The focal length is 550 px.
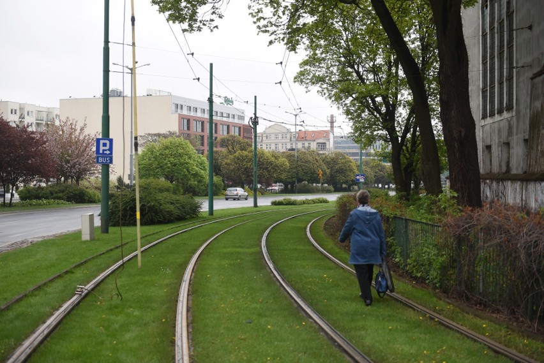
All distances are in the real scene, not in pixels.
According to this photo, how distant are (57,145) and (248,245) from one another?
4090 cm

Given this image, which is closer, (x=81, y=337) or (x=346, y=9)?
(x=81, y=337)

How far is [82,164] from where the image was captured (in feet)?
170

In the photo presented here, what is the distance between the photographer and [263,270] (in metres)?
11.1

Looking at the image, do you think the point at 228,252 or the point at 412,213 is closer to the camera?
the point at 412,213

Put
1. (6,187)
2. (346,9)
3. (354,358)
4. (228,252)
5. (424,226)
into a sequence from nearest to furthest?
(354,358)
(424,226)
(228,252)
(346,9)
(6,187)

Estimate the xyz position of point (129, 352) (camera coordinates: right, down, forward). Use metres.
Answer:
(-1.45, 1.74, 5.62)

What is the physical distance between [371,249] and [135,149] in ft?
16.8

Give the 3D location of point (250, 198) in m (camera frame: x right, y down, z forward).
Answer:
(-2.74, 2.13, 70.94)

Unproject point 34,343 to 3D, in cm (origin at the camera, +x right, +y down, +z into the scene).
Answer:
(-247, 169, 575)

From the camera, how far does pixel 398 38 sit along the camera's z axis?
13062mm

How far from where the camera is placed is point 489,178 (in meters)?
23.5

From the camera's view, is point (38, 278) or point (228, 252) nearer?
point (38, 278)

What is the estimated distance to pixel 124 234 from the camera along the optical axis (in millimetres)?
18219

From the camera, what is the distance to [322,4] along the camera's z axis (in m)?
15.5

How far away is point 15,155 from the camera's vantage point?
37.9 meters

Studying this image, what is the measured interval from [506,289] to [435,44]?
58.1 ft

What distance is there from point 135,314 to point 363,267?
3.20 meters

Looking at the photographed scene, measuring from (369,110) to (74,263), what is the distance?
17189 millimetres

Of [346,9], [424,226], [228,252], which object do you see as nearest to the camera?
[424,226]

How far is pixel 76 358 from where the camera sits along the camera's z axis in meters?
5.40

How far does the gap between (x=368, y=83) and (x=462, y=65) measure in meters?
13.6

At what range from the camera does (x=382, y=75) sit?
83.1ft
